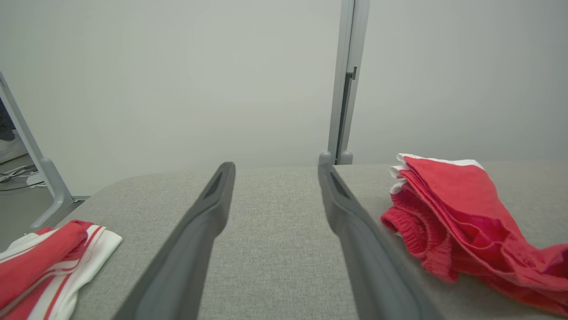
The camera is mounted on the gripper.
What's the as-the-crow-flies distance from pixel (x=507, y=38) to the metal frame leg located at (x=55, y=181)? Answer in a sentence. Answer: It comes to 152.1 cm.
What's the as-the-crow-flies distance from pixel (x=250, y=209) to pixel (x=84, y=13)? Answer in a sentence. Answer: It comes to 68.5 cm.
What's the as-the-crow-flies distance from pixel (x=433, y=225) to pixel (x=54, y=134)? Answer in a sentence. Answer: It comes to 104.3 cm.
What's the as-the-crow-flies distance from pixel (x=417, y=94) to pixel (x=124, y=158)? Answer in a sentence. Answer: It comes to 96.6 cm.
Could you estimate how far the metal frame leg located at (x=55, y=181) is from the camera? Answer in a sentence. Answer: The camera is 76.6 cm from the metal frame leg located at (x=55, y=181).
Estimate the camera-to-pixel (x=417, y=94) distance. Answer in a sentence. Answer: The depth is 62.5 cm.
